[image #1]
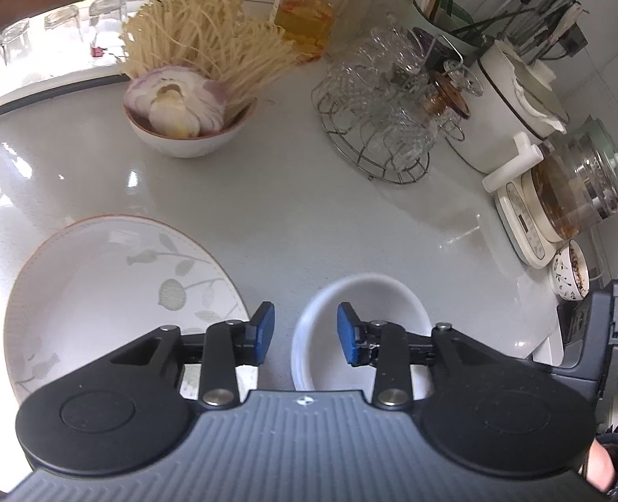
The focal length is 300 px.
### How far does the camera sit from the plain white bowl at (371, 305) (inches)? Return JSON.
{"answer_in": 8.5}

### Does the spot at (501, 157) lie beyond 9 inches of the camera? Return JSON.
{"answer": true}

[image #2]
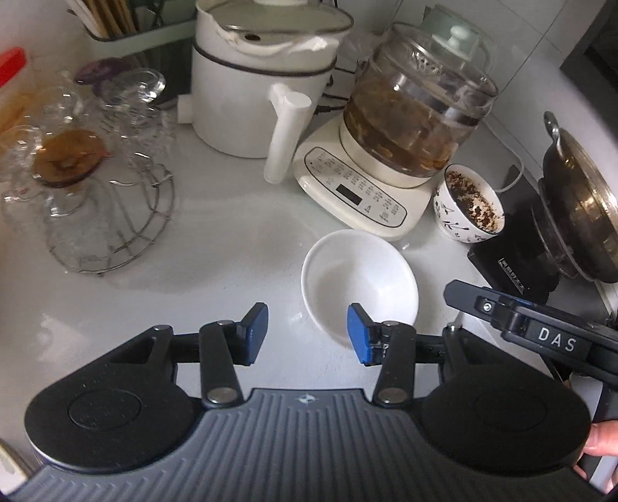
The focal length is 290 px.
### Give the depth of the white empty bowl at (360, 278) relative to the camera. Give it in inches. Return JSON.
{"answer_in": 11.8}

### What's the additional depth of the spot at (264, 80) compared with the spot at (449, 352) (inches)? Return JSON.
{"answer_in": 6.5}

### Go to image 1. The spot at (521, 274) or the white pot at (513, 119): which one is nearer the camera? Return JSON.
{"answer": "white pot at (513, 119)"}

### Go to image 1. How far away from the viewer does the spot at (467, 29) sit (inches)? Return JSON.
{"answer_in": 12.0}

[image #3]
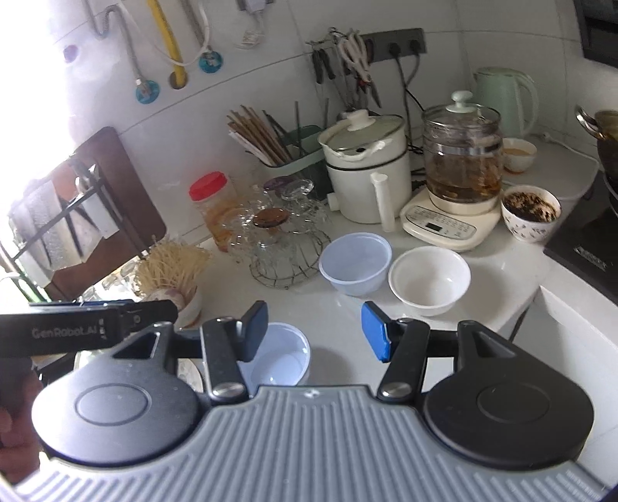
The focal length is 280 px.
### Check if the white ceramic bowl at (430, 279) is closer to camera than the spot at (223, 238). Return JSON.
{"answer": true}

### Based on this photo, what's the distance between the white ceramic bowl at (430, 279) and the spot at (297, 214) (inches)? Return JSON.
{"answer_in": 9.7}

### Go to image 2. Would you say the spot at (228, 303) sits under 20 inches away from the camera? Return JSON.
{"answer": true}

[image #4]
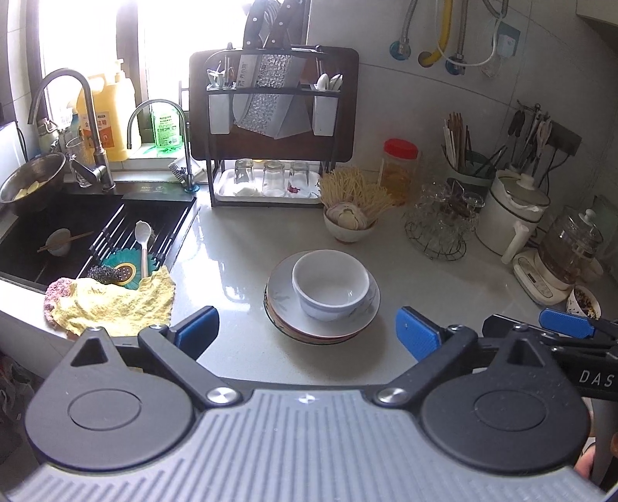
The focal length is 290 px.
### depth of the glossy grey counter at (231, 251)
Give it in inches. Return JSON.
{"answer_in": 22.8}

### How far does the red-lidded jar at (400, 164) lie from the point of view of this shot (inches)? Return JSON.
{"answer_in": 27.5}

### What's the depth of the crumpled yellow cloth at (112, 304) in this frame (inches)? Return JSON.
{"answer_in": 16.8}

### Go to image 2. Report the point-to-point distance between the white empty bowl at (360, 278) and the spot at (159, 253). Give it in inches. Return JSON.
{"answer_in": 8.2}

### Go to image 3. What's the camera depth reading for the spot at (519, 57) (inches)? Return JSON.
{"answer_in": 23.4}

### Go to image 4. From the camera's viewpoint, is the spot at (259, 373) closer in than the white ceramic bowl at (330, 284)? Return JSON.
{"answer": true}

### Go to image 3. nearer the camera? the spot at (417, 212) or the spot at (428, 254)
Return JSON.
{"answer": "spot at (428, 254)"}

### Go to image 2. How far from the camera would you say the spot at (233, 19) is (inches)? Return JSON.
{"answer_in": 8.1}

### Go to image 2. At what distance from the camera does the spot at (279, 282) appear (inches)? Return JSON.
{"answer_in": 11.3}

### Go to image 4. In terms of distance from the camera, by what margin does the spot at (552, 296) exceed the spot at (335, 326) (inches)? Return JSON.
{"answer_in": 3.6}

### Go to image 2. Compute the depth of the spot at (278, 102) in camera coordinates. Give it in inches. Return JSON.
{"answer_in": 9.9}

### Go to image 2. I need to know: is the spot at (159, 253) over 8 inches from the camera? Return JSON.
{"answer": true}

